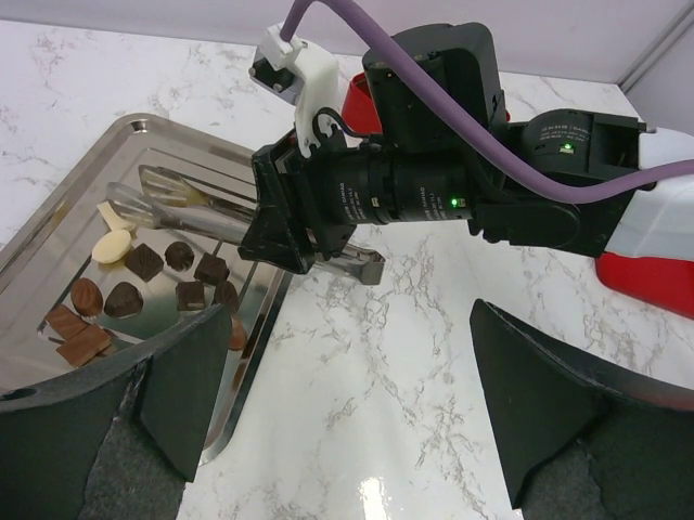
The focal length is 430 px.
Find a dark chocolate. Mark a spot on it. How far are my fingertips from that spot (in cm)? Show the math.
Where the fingertips would meet: pixel (348, 314), depth ≈ 14.9 cm
Dark chocolate: pixel (179, 255), depth ≈ 43.0 cm
Forward = object depth - fingertip depth = 43.0 - 14.9 = 28.1 cm
Right of the fingertips ≈ -17.5 cm
Down from the fingertips ≈ -2.5 cm
Total distance = sqrt(forward^2 + right^2 + down^2) = sqrt(28.1^2 + (-17.5)^2 + (-2.5)^2) = 33.2 cm
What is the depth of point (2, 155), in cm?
45.0
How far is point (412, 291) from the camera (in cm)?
49.3
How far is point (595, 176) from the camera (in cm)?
21.7
